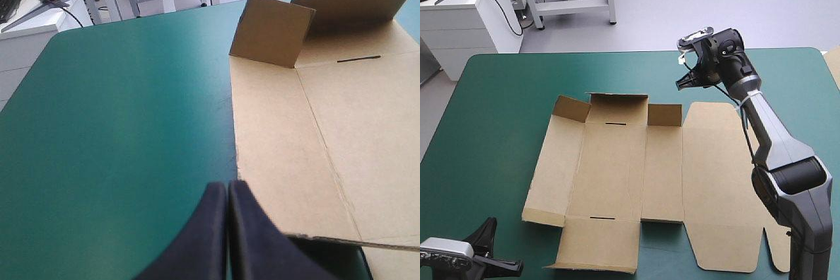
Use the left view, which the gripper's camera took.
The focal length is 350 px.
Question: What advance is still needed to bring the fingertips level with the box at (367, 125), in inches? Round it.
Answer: About 10 inches.

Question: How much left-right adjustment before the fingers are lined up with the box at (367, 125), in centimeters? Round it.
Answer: Right: 16 centimeters.

